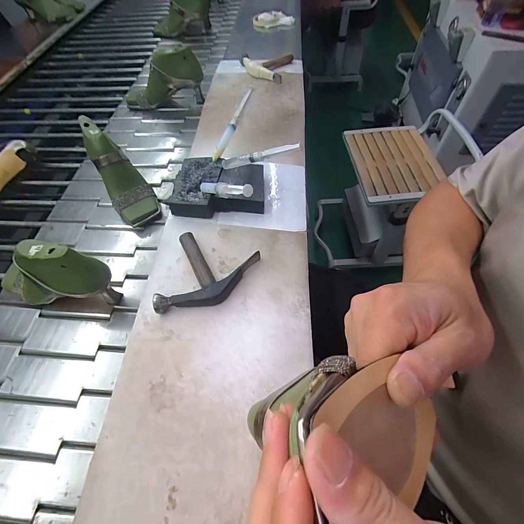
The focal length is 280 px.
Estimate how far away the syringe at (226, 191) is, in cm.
43.1
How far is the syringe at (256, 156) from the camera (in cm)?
48.0
